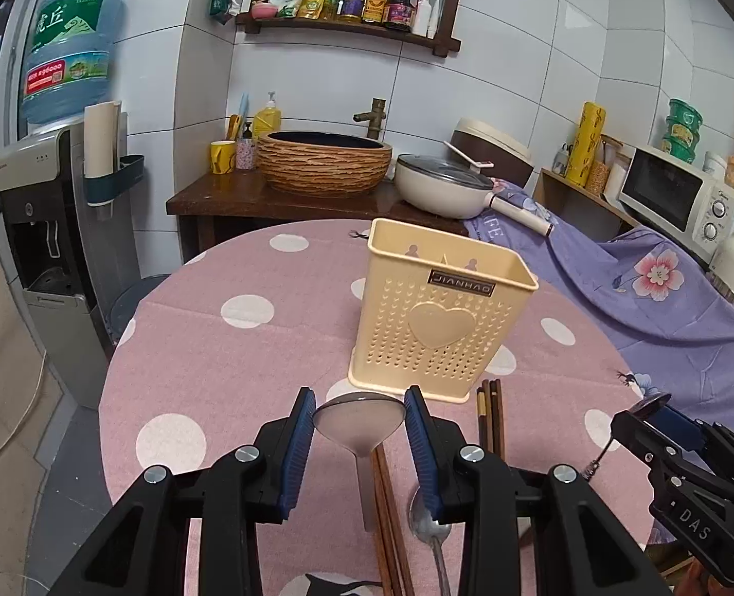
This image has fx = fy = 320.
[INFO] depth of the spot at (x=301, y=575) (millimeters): 155
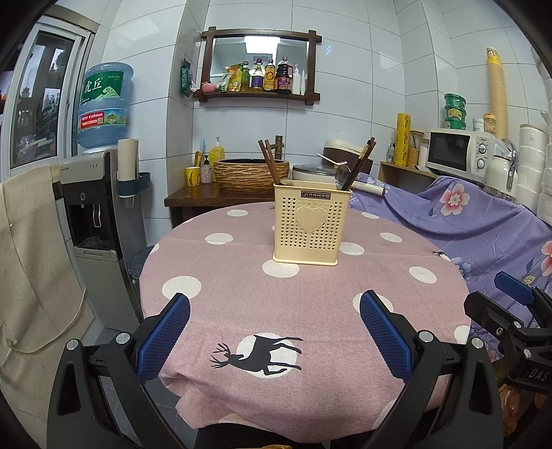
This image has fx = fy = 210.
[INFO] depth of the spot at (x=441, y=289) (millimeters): 332
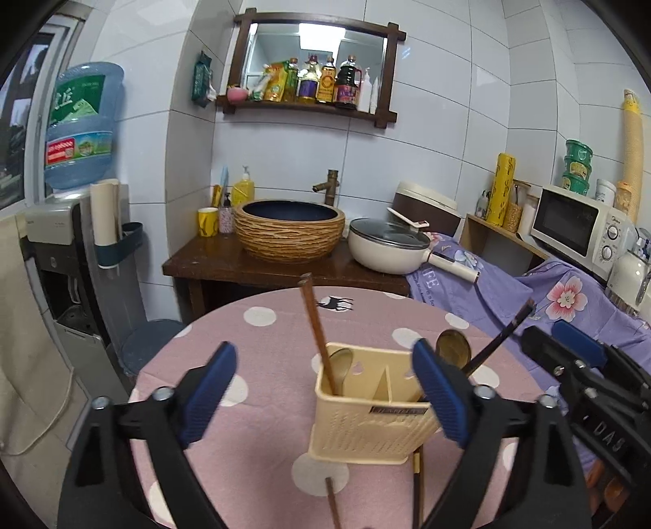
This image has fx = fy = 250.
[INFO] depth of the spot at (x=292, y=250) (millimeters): 731
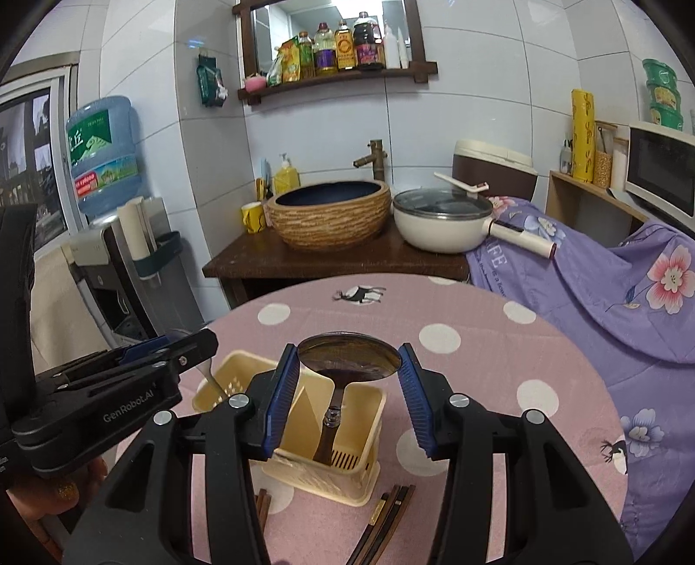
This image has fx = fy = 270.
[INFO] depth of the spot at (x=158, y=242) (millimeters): 716
